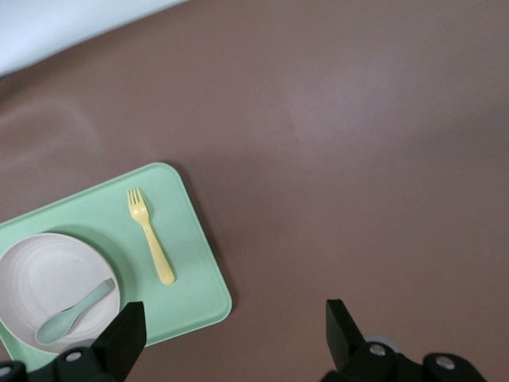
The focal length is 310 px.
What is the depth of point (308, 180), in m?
0.453
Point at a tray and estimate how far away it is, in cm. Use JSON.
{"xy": [94, 215], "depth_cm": 46.9}
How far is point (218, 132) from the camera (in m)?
0.446
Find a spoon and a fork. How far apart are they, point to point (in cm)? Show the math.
Spoon: pixel (59, 324), depth ≈ 47.9 cm
Fork: pixel (138, 210), depth ≈ 46.1 cm
Offset across the image ≈ 22.4 cm
Depth offset = 47.9 − 46.1 = 1.8 cm
Straight-line distance = √(offset across the image² + depth offset²) = √(22.4² + 1.8²) = 22.5 cm
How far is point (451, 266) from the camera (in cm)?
46.7
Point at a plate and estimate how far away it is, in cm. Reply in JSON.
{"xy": [50, 270], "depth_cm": 48.1}
